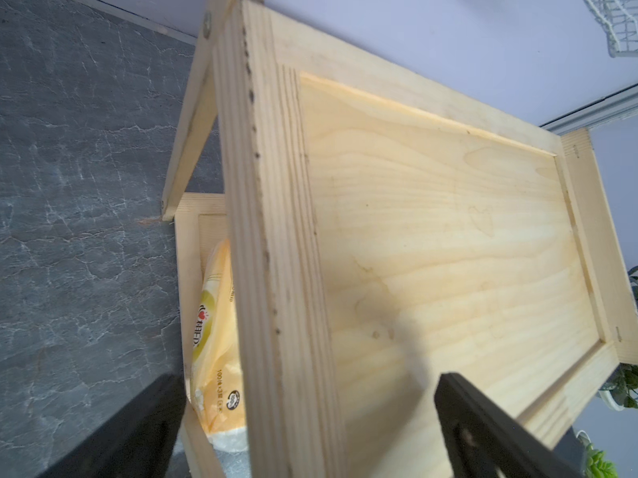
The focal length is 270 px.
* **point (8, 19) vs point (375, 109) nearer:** Point (375, 109).
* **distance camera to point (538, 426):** 5.5 inches.
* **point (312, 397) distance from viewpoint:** 2.7 inches.
